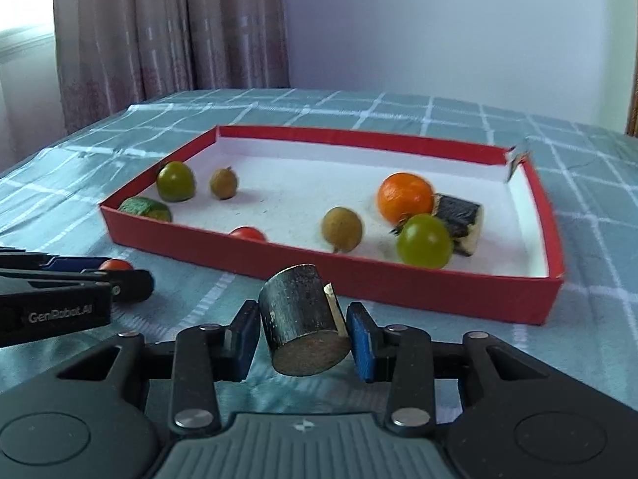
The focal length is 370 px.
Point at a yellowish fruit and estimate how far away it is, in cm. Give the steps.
Pixel: (341, 225)
Edge pixels: (327, 212), (357, 245)
Span in the image = √((357 − 327)² + (245 − 212)²) = 45 px
Physical span ≈ 3.0 cm
Distance = focal length × physical span / span in the image = 370 × 3.0 / 45 = 24.7 cm
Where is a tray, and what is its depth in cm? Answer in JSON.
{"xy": [294, 174], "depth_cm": 34.9}
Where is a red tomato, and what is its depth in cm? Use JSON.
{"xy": [116, 261], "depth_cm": 20.7}
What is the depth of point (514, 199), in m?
0.29
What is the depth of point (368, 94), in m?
0.64
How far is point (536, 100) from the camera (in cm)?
89.3
